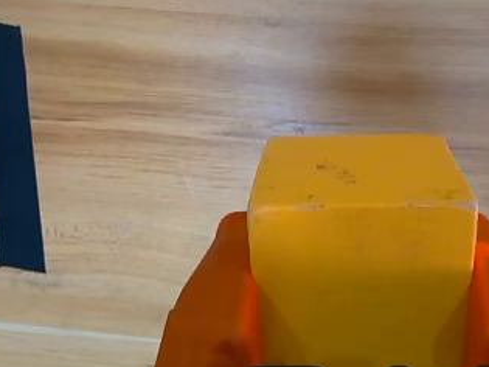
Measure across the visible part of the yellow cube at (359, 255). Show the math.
Real size: about 4.3 cm
Edge pixels: (250, 255), (472, 255)
Apparent size = 472 - 250 = 222 px
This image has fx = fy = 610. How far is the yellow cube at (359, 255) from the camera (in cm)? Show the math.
Distance = focal length * real size / apparent size = 610 * 4.3 / 222 = 11.8 cm
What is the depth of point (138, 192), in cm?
24.2
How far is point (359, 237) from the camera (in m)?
0.12
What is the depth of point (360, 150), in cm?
13.3
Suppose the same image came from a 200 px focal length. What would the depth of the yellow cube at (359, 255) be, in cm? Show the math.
Distance = focal length * real size / apparent size = 200 * 4.3 / 222 = 3.9 cm
